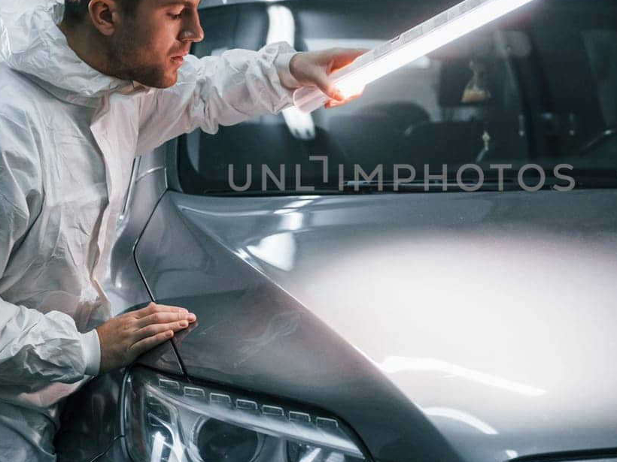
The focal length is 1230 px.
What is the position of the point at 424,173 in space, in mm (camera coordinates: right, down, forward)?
(233, -114, 2450)

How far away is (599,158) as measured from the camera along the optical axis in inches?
103

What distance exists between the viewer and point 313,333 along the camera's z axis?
1698 millimetres

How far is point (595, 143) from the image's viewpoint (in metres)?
2.86

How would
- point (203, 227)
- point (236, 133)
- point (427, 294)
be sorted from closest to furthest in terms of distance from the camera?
point (427, 294) → point (203, 227) → point (236, 133)

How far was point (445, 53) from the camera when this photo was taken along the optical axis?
10.1ft

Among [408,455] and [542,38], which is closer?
[408,455]

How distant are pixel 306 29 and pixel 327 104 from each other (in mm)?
522

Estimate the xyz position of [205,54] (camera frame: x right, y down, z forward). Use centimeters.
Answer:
(-22, -38, 261)

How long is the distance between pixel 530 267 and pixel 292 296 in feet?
1.20

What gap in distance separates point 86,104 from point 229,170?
52 centimetres

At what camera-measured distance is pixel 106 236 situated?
6.84 ft

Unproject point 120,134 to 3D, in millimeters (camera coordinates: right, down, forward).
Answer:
(-319, -164, 2106)

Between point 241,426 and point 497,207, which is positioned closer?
point 241,426

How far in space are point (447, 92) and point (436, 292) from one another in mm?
1428

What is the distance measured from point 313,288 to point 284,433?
0.26 m

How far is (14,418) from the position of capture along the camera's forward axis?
6.42ft

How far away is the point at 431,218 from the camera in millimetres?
2114

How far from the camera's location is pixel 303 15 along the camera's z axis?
108 inches

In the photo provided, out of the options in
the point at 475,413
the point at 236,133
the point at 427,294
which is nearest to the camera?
the point at 475,413

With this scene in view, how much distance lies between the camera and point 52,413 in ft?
6.55

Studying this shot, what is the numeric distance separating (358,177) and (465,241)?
1.39 feet

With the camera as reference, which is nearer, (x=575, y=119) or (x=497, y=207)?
(x=497, y=207)
